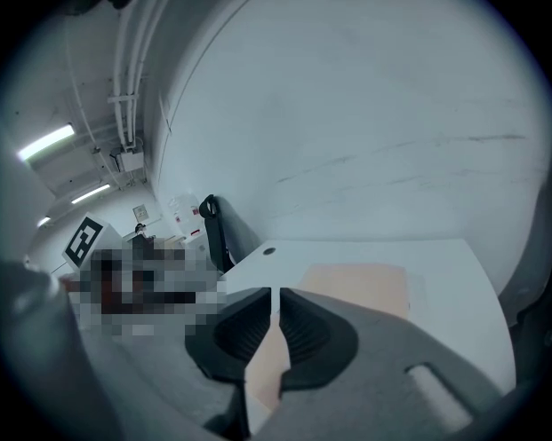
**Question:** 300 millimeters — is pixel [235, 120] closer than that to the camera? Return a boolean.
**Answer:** false

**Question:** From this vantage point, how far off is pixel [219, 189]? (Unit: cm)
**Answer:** About 95.8 centimeters.

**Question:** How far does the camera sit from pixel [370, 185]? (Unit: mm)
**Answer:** Pixel [370, 185] sits about 398 millimeters away.

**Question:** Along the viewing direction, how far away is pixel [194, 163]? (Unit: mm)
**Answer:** Estimated at 1063 millimeters.

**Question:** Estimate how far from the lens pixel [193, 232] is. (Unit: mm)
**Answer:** It's roughly 1306 millimeters from the lens.

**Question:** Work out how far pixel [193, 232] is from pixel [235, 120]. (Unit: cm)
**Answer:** Estimated: 117.7 centimeters.

